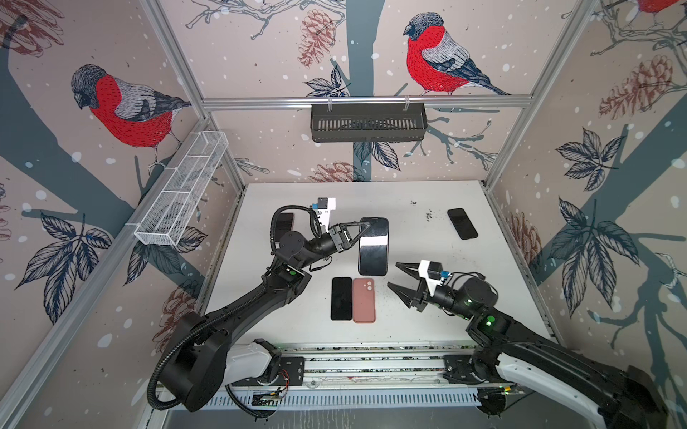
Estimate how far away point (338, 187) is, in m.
1.29
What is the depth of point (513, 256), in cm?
101.6
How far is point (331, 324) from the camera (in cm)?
84.2
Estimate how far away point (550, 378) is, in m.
0.55
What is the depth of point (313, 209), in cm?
67.2
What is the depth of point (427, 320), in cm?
85.1
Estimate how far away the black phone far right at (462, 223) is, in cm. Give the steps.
Actual span ≈ 15.1 cm
Edge pixels: (454, 208), (470, 238)
Span in the image = √((470 − 454)² + (238 − 208)²) = 34 px
Focal length ≈ 260 px
Distance = focal length × actual span / span in the image = 260 × 15.1 / 34 = 115.5 cm
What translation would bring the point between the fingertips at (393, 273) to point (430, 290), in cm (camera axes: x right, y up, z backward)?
7.6, -2.1, 7.2
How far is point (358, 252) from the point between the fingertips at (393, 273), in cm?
10.9
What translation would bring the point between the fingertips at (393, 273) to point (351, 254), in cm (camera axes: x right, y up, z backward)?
-10.9, 5.3, 2.0
